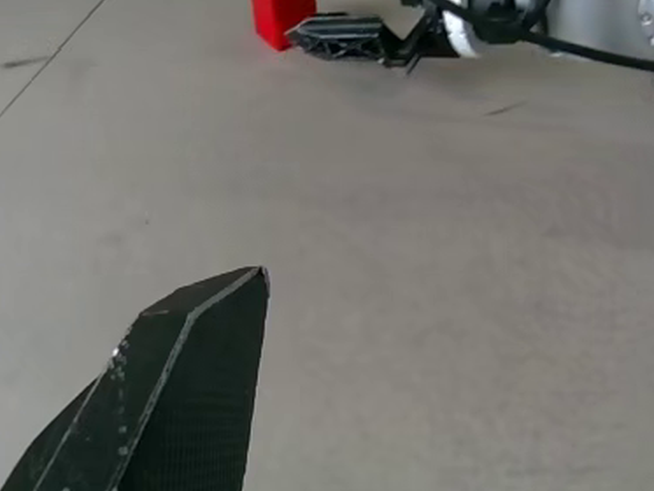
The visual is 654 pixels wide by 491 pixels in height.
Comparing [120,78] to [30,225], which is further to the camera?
[120,78]

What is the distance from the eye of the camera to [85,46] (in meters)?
0.46

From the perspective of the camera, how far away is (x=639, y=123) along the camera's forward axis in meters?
0.36

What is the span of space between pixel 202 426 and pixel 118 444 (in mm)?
15

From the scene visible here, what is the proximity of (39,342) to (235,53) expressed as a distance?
9.00 inches

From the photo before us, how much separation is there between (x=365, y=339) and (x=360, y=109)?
16.2 centimetres

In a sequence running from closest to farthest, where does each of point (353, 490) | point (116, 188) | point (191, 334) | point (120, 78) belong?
point (191, 334)
point (353, 490)
point (116, 188)
point (120, 78)

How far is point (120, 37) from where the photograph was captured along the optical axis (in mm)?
462

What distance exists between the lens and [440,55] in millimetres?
421

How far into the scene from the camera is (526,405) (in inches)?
9.59

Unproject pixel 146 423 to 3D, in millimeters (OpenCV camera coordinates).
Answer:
(-17, 17, 67)

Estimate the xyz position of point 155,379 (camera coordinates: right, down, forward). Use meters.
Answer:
(-0.017, 0.013, 0.071)

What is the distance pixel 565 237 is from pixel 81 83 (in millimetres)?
292

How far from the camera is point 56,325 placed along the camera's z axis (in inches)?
11.34

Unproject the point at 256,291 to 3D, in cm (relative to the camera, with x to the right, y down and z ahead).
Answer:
(-1.0, 0.7, 10.0)

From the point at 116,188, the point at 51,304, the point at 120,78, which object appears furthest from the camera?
the point at 120,78

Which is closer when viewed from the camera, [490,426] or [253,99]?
[490,426]

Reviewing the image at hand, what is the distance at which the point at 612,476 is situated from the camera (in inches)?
8.69

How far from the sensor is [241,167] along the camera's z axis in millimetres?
356

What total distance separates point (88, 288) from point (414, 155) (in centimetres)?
16.6

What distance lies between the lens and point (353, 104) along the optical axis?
1.287ft

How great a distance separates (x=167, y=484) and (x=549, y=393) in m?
0.20
